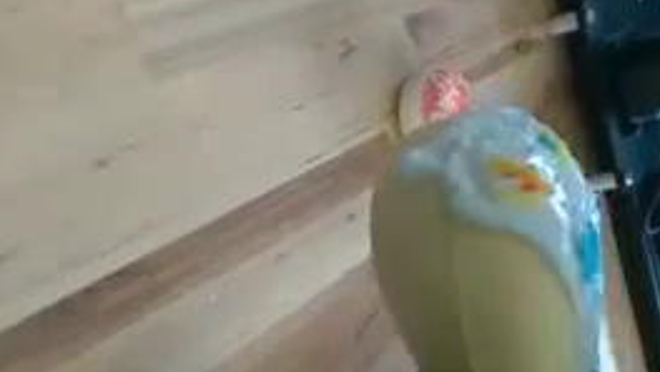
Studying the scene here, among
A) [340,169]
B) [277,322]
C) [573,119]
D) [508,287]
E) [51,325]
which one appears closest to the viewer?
[508,287]

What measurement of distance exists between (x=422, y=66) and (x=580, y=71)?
0.188 m

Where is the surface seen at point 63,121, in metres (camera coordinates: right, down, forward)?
(-0.075, -0.018, 0.245)

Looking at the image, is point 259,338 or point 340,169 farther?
point 340,169

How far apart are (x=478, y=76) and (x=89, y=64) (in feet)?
0.760

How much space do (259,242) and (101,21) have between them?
0.296 feet

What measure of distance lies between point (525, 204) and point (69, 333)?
187 millimetres

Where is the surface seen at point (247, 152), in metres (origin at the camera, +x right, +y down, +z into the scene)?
(-0.028, -0.012, 0.297)

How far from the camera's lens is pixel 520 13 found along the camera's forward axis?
0.479 metres

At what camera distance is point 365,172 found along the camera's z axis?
347 millimetres

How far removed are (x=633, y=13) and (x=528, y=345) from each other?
1.746ft

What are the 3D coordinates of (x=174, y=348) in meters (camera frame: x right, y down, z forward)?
(-0.048, 0.052, 0.262)

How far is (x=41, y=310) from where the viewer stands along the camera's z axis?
0.232 meters

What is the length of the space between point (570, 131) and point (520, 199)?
0.456 metres

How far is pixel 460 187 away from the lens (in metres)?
0.080

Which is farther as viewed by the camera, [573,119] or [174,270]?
[573,119]

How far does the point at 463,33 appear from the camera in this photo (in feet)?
1.391

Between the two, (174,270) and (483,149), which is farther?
(174,270)

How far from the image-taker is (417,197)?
82 mm

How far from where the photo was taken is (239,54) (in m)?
0.302

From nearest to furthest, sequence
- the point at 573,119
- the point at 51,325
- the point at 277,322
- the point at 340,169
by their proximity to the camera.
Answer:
1. the point at 51,325
2. the point at 277,322
3. the point at 340,169
4. the point at 573,119

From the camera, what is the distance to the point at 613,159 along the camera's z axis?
1.725 feet

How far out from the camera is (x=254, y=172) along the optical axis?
0.299m
